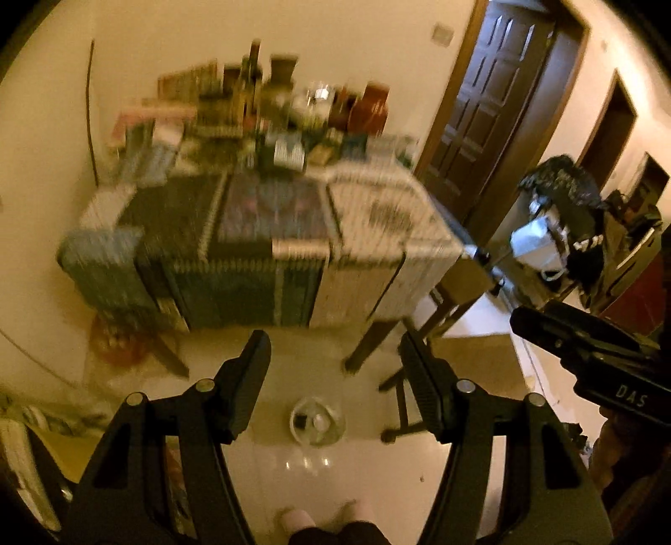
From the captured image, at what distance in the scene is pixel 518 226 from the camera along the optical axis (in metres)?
1.39

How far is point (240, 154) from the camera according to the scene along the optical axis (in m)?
0.52

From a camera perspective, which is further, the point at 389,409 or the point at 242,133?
the point at 389,409

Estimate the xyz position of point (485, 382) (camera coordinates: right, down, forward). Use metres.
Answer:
(0.400, 0.300, 0.562)

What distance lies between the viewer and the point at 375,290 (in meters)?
0.47

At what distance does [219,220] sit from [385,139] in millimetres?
503

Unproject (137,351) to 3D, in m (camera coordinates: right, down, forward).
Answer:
(-0.732, 0.301, 0.708)

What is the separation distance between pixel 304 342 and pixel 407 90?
109.4 centimetres

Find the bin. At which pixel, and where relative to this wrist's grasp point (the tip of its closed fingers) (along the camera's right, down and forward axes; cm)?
(318, 421), offset (-6.0, 47.5, 63.0)

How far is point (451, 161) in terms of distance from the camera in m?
1.74

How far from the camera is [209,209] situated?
0.39 m

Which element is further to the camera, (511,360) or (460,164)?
(460,164)

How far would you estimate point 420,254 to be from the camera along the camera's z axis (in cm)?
41.6

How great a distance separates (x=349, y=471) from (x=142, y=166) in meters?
1.09

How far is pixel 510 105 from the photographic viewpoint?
3.704ft

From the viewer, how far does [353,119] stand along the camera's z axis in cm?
61.3

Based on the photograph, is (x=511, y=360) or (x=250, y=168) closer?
(x=250, y=168)

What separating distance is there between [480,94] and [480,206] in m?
0.86
